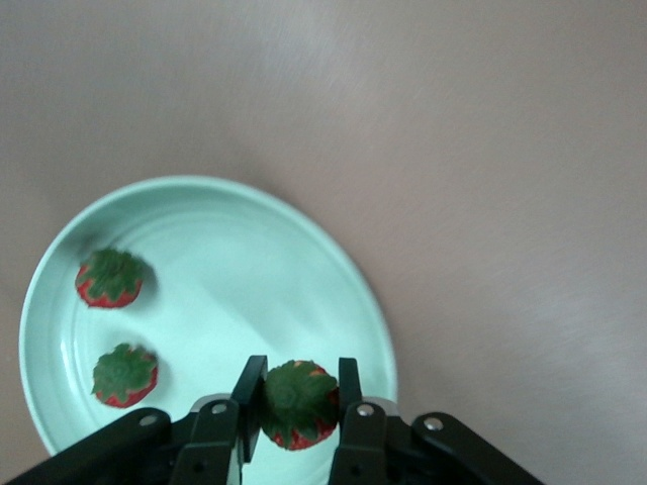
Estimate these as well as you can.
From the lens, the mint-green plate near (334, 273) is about 7.6 inches away.
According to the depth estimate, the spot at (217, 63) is 7.9 inches from the camera.
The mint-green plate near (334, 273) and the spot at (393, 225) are 1.5 inches apart.
